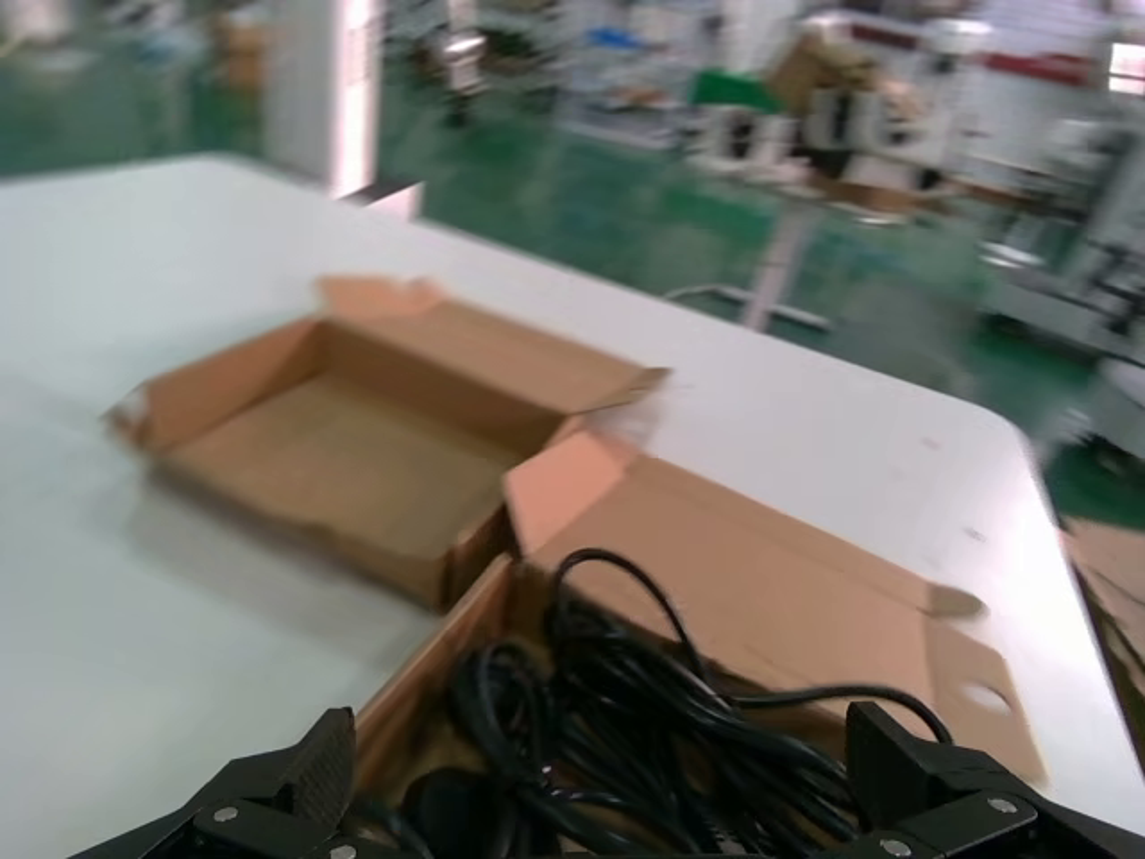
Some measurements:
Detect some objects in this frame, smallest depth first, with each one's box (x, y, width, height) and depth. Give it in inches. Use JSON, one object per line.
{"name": "black cable", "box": [451, 549, 501, 310], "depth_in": 13.8}
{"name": "open brown cardboard box", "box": [358, 431, 685, 367], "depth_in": 17.3}
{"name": "open brown cardboard box", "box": [113, 277, 551, 331], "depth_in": 21.7}
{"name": "open brown cardboard box", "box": [764, 34, 118, 82], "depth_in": 63.9}

